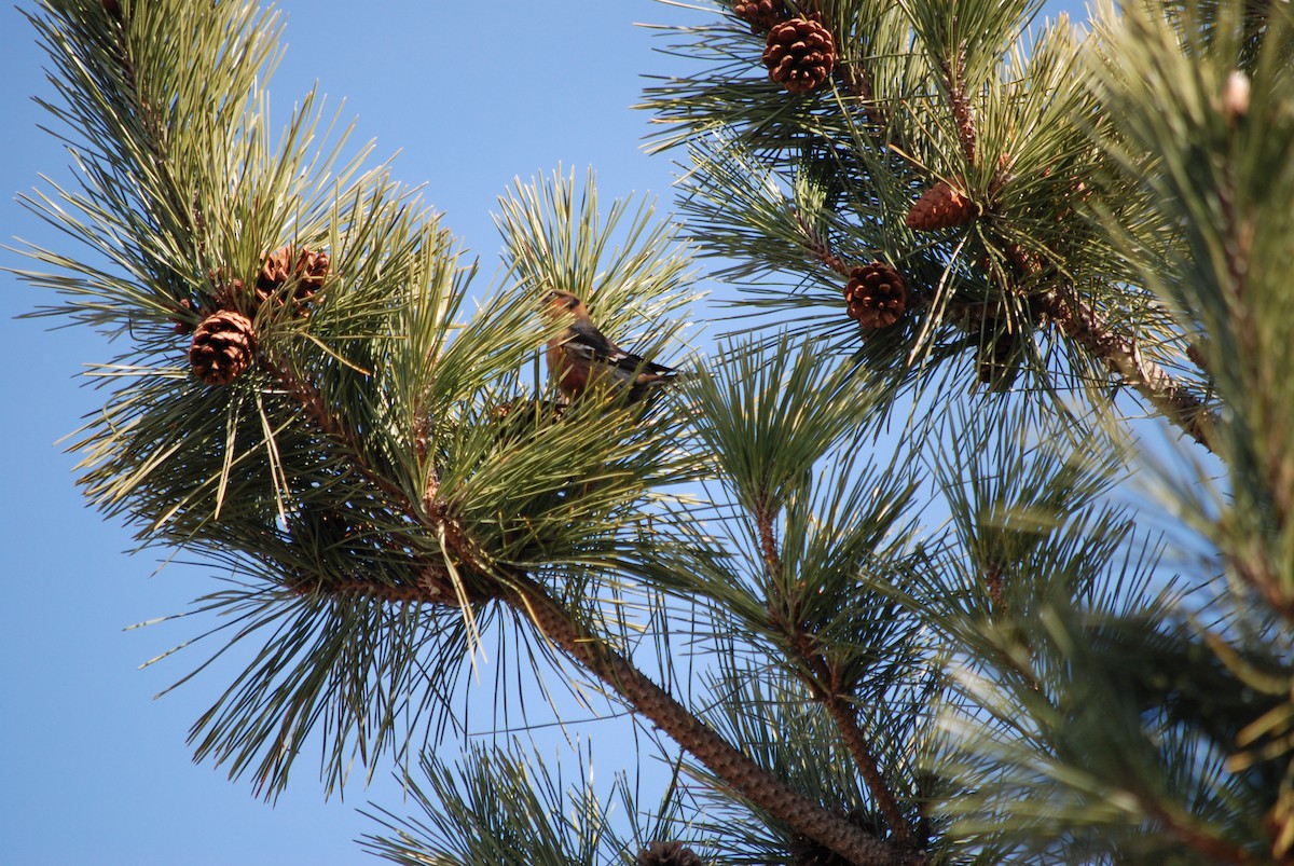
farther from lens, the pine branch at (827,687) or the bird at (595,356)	The bird
